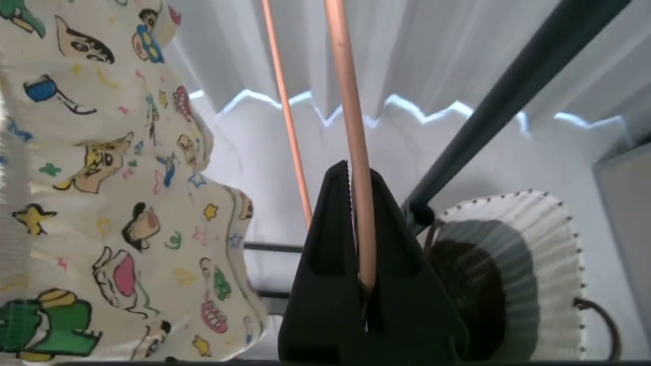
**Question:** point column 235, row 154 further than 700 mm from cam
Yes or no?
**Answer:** Yes.

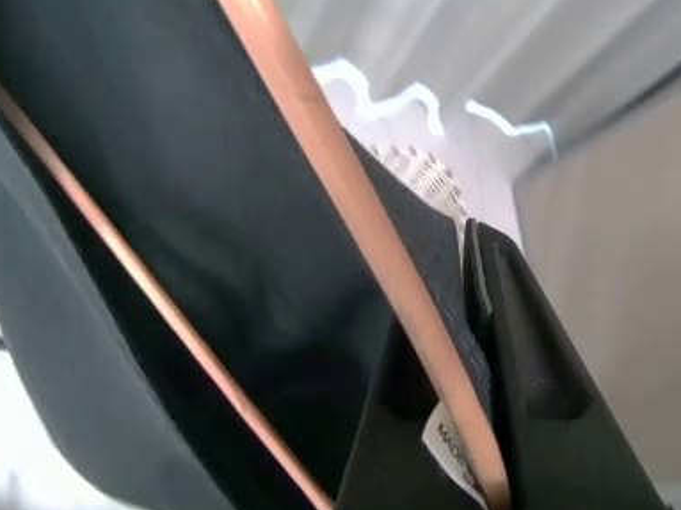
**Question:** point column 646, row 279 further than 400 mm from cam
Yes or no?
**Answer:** Yes.

